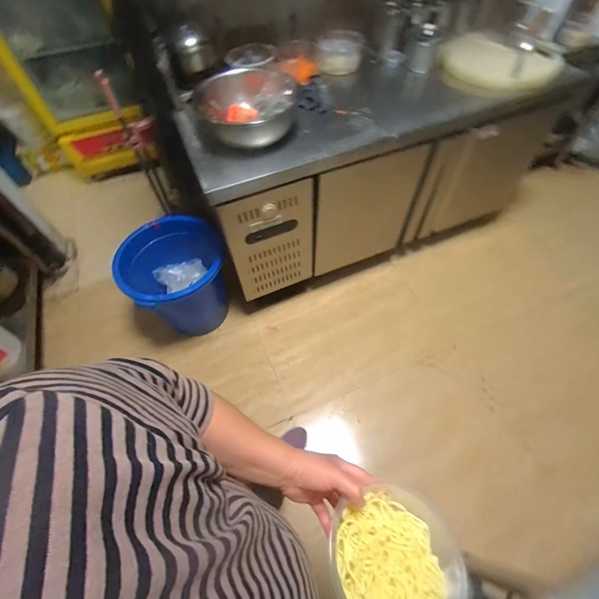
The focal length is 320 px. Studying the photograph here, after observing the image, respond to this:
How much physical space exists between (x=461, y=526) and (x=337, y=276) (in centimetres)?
117.8

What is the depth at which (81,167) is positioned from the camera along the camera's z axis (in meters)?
2.26

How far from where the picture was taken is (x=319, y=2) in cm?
150.6

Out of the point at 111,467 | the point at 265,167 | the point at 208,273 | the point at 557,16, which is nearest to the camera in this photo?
the point at 111,467

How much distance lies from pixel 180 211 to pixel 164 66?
0.60 m

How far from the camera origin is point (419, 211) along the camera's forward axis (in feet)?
5.10

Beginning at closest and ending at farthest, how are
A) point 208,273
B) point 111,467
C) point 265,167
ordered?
point 111,467, point 265,167, point 208,273

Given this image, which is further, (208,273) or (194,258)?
(194,258)

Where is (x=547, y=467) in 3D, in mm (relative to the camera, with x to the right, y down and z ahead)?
(1016, 689, 1328)

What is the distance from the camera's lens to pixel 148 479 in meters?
0.16

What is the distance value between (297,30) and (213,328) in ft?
4.96

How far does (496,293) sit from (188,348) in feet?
5.62

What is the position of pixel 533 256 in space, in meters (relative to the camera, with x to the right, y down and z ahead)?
(1.408, -0.257, 1.957)

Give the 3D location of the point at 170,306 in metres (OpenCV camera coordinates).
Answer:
(-0.629, 0.036, 1.577)

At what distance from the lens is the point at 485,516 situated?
4.150 ft

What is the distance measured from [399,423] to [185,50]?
167.6cm

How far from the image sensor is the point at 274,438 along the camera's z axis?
41.9 cm

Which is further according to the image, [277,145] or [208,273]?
[208,273]

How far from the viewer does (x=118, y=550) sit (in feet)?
0.43

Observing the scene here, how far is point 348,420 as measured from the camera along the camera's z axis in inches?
55.86

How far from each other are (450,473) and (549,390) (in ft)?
2.04

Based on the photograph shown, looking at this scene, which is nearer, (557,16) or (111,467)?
(111,467)

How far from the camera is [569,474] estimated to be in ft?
4.30
